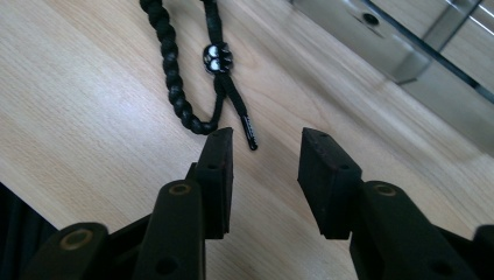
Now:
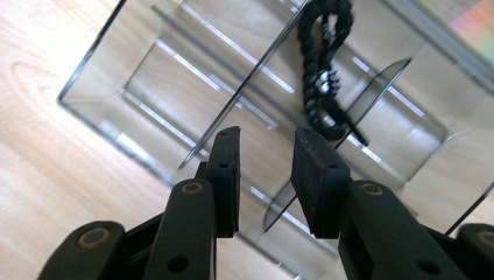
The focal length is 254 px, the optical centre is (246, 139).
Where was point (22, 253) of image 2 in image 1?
[60, 151]
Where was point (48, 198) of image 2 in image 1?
[96, 75]
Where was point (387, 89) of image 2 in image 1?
out of view
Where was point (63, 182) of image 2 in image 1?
[116, 52]
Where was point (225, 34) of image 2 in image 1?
out of view
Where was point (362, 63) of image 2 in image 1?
out of view
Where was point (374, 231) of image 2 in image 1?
on the gripper
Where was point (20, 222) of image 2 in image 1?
[60, 108]
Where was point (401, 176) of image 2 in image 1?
out of view
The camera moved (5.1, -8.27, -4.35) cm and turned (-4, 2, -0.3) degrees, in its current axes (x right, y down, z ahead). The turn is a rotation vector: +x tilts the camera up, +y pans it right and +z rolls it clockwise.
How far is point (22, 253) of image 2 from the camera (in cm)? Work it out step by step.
Match in image 1: (60, 151)
Lens distortion: small
Corrected for the turn = (60, 151) rotated by (4, -2, 0.3) degrees = (46, 132)
Shift in y = 132 − 253 = -121 px
Pixels from centre = 132 − 139 = -7 px
Depth = (focal length × move down − pixels from centre × move ahead) ÷ shift = (254 × (-8.27) − (-7) × (-4.35)) ÷ (-121) = (-2100.58 − 30.45) ÷ (-121) = -2131.03 ÷ (-121) = 17.6 cm
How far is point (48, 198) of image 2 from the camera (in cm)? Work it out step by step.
Match in image 1: (96, 75)
Lens distortion: small
Corrected for the turn = (96, 75) rotated by (4, -2, 0.3) degrees = (81, 53)
Shift in y = 53 − 198 = -145 px
Pixels from centre = 53 − 139 = -86 px
Depth = (focal length × move down − pixels from centre × move ahead) ÷ shift = (254 × (-8.27) − (-86) × (-4.35)) ÷ (-145) = (-2100.58 − 374.1) ÷ (-145) = -2474.68 ÷ (-145) = 17.1 cm
